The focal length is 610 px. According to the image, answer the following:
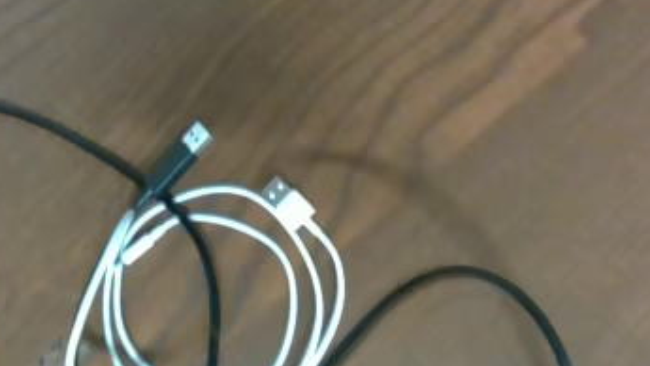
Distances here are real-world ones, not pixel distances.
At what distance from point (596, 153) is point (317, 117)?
135 mm

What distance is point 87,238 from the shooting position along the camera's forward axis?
0.304 metres

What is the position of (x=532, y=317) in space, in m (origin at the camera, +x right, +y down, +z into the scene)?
(0.095, 0.063, 0.295)

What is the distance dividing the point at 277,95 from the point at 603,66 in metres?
0.161

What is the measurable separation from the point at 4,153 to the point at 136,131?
7.5 centimetres

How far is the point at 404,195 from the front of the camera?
1.016 feet

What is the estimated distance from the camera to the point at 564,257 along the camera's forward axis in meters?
0.302

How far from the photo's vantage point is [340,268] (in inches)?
11.79

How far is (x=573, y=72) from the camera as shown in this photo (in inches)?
12.84

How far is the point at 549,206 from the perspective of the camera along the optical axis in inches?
12.14

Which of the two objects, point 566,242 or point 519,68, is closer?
point 566,242

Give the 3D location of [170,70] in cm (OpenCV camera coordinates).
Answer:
(-8.3, -6.0, 32.8)

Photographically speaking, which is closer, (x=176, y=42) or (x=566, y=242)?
(x=566, y=242)

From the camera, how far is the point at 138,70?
32.8 cm

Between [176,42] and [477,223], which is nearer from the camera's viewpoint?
[477,223]

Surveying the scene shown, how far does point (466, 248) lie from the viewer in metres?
0.303

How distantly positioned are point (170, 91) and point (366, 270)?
0.140m

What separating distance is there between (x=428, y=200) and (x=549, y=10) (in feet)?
0.383

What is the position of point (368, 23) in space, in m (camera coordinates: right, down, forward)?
(0.021, -0.082, 0.334)

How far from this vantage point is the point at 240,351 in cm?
29.0

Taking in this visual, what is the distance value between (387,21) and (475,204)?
0.106 meters
